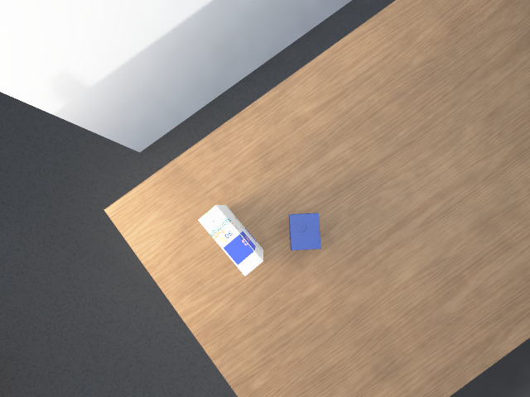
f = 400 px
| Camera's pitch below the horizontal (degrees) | 89 deg |
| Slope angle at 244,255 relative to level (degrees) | 0 deg |
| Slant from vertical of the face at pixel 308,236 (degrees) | 89 deg |
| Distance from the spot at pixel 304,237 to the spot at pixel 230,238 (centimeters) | 18 cm |
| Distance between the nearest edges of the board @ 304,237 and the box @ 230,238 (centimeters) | 5 cm |
